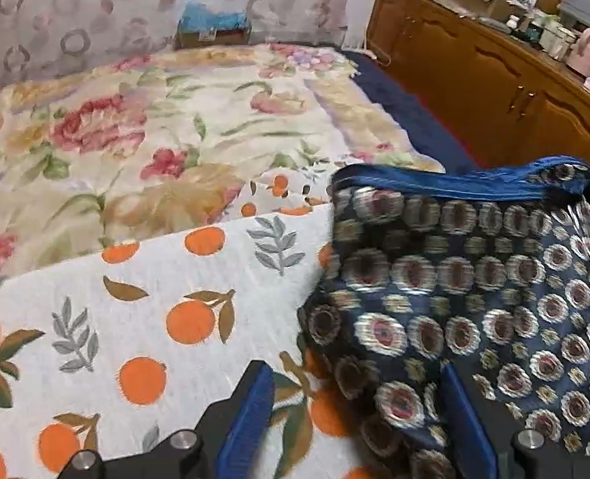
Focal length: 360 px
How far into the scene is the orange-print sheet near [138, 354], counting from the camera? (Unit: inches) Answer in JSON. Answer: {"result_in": 5.4}
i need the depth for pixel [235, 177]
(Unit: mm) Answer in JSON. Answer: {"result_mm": 620}
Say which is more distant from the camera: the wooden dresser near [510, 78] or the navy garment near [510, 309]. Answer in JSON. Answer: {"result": "wooden dresser"}
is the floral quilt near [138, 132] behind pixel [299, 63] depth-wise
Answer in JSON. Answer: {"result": false}
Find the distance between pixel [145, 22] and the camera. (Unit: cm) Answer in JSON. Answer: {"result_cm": 142.7}
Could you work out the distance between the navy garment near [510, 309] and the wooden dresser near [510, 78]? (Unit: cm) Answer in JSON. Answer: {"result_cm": 136.6}
